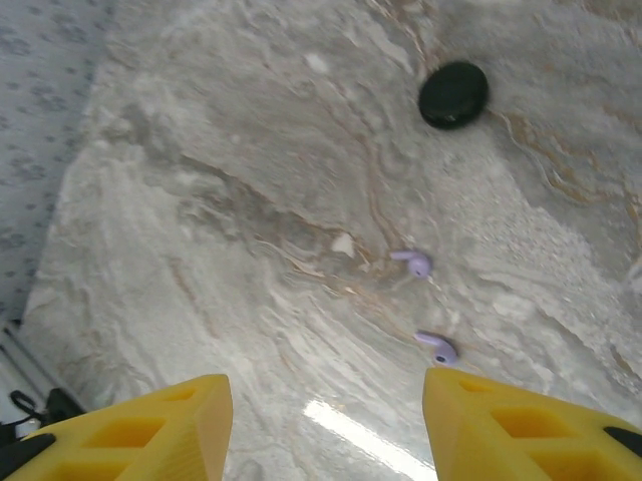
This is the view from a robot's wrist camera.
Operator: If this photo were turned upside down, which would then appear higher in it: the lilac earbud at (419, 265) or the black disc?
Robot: The lilac earbud.
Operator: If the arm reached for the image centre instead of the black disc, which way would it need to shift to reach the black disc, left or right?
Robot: Right.
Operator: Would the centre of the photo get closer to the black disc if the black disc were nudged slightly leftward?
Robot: Yes.
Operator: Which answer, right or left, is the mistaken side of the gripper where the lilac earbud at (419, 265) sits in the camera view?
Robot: Left.
